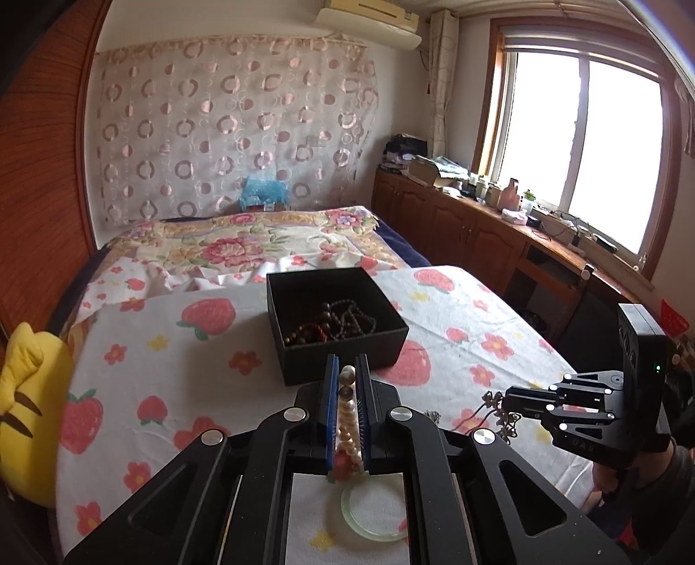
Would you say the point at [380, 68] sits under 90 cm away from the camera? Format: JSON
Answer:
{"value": false}
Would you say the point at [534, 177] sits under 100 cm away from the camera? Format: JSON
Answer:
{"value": false}
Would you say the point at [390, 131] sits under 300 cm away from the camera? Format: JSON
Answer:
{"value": true}
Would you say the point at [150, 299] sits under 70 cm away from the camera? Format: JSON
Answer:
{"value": true}
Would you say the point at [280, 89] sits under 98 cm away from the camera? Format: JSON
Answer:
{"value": false}
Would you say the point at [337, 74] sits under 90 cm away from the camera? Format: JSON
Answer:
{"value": false}
